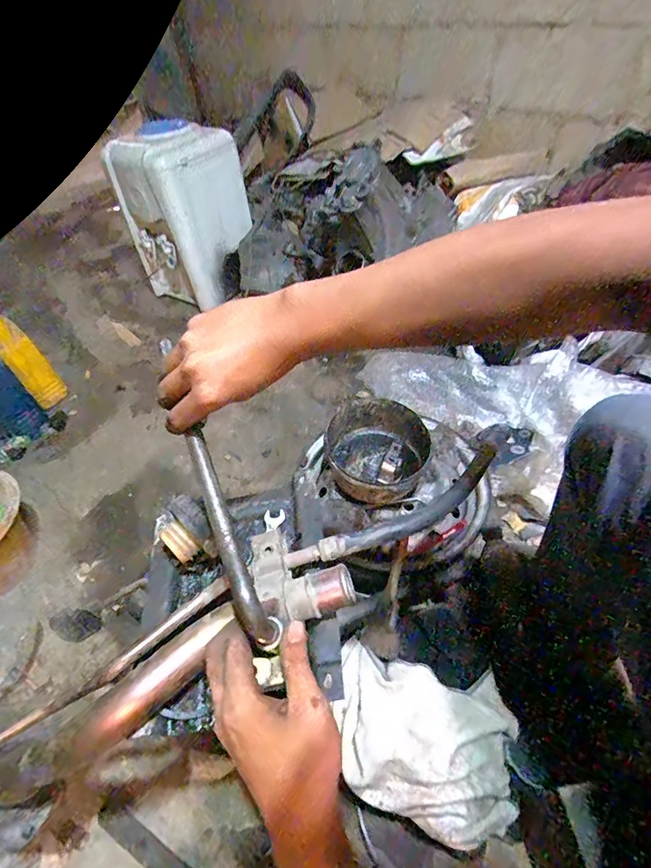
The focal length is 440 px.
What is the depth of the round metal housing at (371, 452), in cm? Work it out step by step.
Endpoints: (377, 398), (377, 507)
True span ≈ 21.0 cm
Span in pixels = 507 - 398 = 109 px
Distance from the camera = focal length · true span / span in pixels = 440 · 21.0 / 109 = 84.8 cm
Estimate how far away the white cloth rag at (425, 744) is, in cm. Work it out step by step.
Endpoints: (349, 639), (501, 837)
True span ≈ 33.5 cm
Span in pixels = √((501 - 349)² + (837 - 639)²) = 250 px
Distance from the camera = focal length · true span / span in pixels = 440 · 33.5 / 250 = 59.0 cm
